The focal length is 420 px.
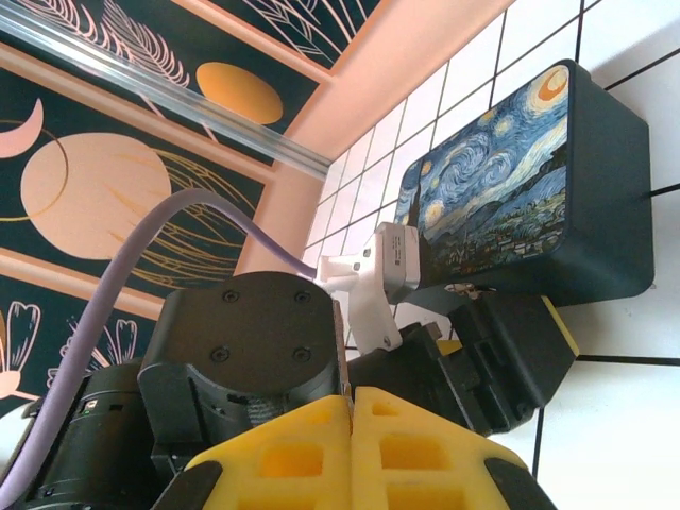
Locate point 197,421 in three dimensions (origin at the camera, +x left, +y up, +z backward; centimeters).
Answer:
(5.0, -5.6, -14.6)

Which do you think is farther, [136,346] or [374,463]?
[136,346]

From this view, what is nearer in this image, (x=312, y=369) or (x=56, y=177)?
(x=312, y=369)

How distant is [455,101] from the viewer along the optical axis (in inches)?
20.07

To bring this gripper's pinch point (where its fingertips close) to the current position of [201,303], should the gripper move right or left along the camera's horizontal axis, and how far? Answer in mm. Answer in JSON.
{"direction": "left", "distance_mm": 52}

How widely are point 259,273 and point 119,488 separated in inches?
3.60

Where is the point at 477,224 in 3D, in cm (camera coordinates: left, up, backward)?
(-8.7, 2.2, -26.4)

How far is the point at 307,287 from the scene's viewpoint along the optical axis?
16.2 cm

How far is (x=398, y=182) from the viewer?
0.57 metres

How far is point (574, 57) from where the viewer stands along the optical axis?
0.35 metres

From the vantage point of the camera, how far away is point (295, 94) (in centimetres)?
78.8

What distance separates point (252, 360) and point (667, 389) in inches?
8.09

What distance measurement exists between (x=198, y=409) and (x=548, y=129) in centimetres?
22.9

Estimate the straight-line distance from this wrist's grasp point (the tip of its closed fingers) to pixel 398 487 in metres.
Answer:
0.04

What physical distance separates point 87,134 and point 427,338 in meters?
0.84

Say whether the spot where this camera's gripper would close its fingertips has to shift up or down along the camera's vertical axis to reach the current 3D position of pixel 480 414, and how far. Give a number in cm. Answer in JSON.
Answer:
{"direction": "down", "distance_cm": 3.8}

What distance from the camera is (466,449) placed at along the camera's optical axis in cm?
6.4

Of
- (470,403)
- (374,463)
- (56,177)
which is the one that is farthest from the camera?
(56,177)

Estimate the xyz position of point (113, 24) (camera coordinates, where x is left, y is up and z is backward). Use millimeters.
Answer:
(403, 417, -739)

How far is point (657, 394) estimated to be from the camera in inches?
8.21

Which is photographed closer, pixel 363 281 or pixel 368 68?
pixel 363 281

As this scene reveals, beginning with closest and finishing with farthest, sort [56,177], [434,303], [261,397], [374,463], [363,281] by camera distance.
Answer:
1. [374,463]
2. [261,397]
3. [363,281]
4. [434,303]
5. [56,177]

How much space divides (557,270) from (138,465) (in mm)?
215

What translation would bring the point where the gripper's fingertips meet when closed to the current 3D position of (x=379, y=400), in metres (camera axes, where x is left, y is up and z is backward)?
(-0.006, 0.006, 0.010)

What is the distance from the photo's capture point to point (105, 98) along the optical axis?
823 millimetres

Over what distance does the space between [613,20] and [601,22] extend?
12 mm

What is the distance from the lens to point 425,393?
0.676 feet
